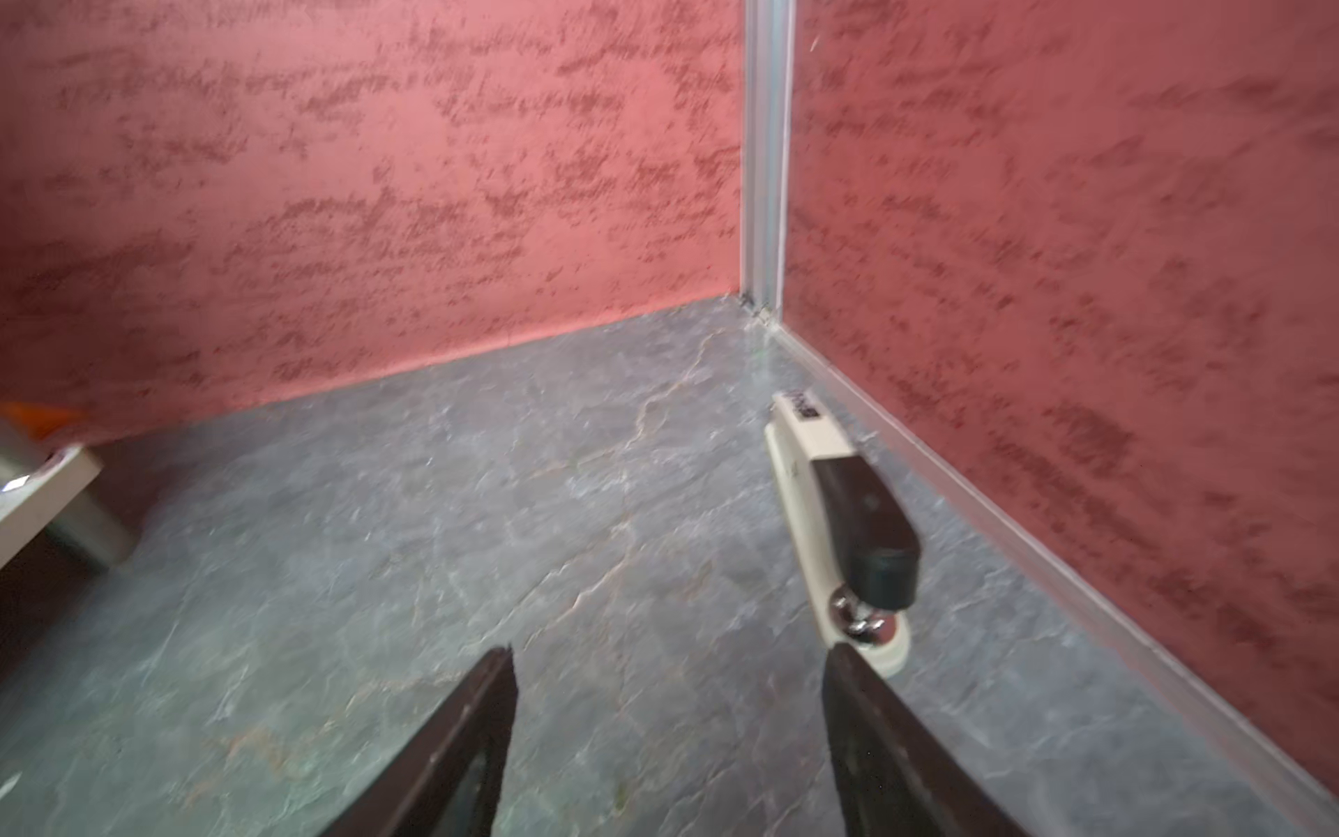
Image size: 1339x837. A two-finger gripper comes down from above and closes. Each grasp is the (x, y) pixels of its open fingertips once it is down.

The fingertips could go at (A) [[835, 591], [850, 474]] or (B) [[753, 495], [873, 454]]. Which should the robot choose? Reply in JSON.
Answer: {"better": "B", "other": "too_narrow"}

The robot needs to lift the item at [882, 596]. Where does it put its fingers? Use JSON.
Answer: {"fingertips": [[760, 527], [888, 467]]}

